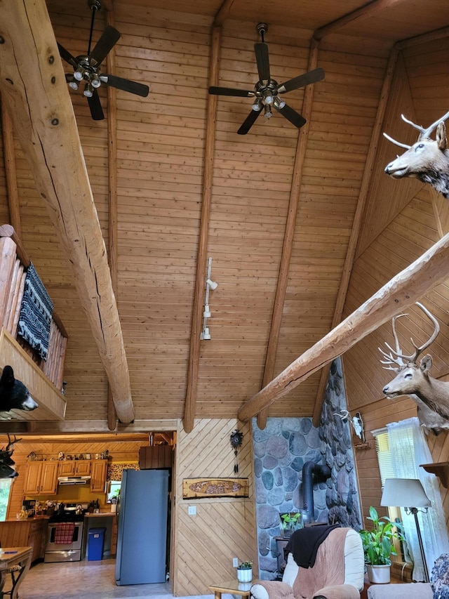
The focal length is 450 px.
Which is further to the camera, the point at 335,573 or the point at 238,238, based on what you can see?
the point at 238,238

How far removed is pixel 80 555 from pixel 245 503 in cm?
514

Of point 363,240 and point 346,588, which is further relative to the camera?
point 363,240

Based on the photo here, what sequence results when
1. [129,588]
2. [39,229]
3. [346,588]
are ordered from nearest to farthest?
[346,588] < [39,229] < [129,588]

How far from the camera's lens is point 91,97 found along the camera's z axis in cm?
425

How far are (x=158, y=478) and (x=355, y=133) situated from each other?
6685mm

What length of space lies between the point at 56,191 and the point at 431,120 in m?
4.09

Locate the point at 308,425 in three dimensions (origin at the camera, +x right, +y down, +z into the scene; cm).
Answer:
(151, 226, 802)

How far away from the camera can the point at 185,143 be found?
18.5 feet

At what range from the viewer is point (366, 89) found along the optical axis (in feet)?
18.4

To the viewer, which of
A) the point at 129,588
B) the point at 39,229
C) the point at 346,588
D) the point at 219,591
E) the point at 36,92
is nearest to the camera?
the point at 36,92

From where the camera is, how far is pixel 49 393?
517cm

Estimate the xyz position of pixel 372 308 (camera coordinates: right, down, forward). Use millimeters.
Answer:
(1164, 72, 3516)

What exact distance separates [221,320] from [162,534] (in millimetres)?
4148

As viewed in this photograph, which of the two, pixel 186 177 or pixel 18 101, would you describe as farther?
pixel 186 177

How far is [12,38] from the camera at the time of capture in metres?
1.57

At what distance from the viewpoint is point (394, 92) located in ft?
17.8

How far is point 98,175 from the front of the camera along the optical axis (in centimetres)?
562

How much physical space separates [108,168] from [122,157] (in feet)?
0.74

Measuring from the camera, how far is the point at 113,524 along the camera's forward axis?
35.5ft

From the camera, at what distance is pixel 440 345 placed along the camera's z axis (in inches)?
185

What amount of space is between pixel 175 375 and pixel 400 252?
3873 mm

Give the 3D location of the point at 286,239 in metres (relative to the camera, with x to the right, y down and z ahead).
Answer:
(0.87, -0.84, 6.22)
